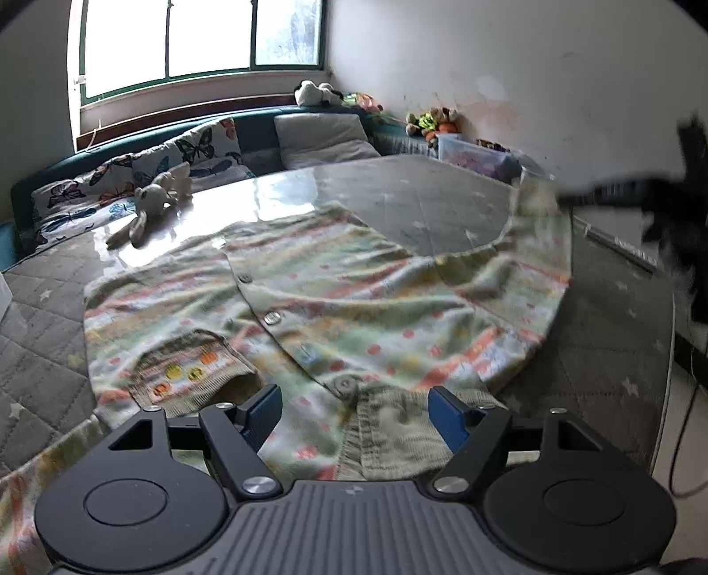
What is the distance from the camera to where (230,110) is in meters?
1.724

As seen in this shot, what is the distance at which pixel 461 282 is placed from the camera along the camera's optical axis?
1.029 ft

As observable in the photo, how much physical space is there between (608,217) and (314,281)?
163.6cm

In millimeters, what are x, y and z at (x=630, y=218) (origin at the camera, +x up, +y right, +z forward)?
(446, 1329, 1124)

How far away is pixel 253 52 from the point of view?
194.1cm

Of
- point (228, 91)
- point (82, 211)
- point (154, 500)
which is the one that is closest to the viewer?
point (154, 500)

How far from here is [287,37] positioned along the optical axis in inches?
79.31

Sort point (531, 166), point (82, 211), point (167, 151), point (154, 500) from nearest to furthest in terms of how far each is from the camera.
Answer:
1. point (154, 500)
2. point (82, 211)
3. point (167, 151)
4. point (531, 166)

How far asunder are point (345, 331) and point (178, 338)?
131mm

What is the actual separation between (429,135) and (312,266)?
1.776m

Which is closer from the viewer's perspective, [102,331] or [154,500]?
[154,500]

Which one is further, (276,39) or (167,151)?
(276,39)

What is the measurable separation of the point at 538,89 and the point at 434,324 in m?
1.771

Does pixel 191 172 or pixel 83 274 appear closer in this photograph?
pixel 83 274

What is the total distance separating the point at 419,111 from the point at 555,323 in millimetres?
2118

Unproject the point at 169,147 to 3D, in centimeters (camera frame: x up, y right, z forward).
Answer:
(80.3, -91.6, 127.8)

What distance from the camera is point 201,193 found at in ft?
1.661

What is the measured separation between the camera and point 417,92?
1831 millimetres

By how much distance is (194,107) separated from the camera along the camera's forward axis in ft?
5.129

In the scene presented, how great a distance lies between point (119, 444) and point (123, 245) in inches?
15.95

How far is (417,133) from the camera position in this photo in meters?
1.823

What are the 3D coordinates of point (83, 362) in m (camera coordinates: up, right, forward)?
(-0.043, -0.226, 0.201)

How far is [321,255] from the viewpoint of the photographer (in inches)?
13.65
